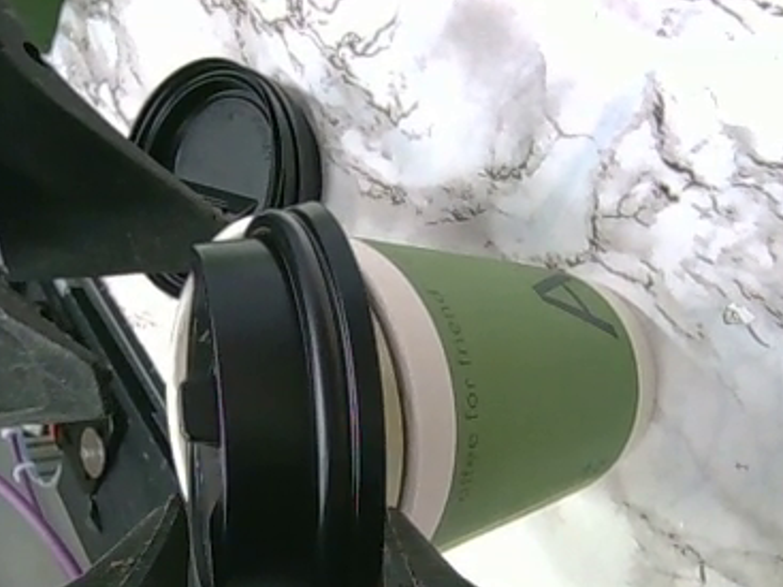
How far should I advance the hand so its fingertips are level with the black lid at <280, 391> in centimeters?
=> About 1.6 cm.
